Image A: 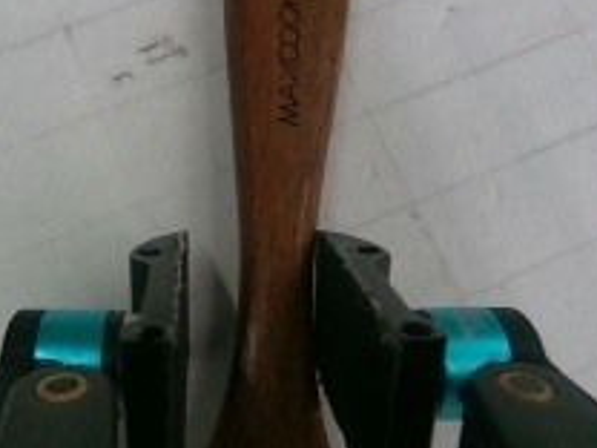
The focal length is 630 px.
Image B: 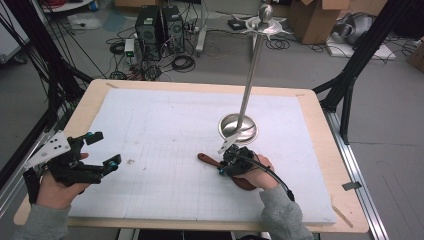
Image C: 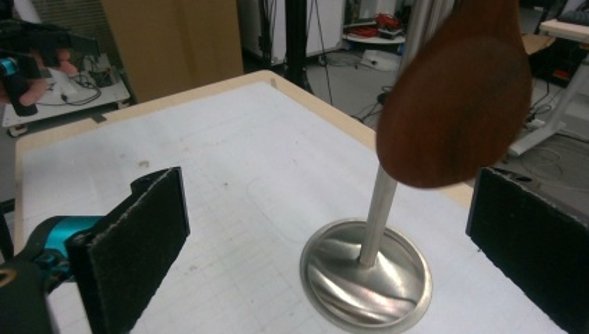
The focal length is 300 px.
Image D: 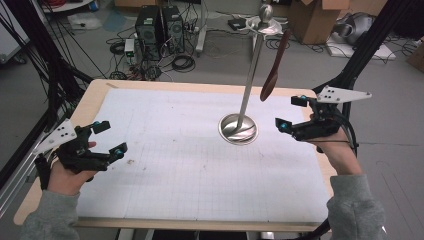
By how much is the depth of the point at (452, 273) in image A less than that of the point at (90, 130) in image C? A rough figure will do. 505 mm
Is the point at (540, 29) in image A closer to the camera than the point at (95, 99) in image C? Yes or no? Yes
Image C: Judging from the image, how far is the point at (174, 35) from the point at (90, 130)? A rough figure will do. 1449 mm
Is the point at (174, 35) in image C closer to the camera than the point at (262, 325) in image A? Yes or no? No
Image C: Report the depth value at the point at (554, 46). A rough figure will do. 2191 mm
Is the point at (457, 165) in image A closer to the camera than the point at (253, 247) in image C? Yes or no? Yes
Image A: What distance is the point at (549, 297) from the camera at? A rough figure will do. 122 mm
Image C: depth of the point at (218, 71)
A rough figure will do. 2108 mm
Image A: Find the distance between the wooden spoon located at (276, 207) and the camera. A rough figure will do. 93 mm
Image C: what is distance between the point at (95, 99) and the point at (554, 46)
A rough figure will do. 3235 mm
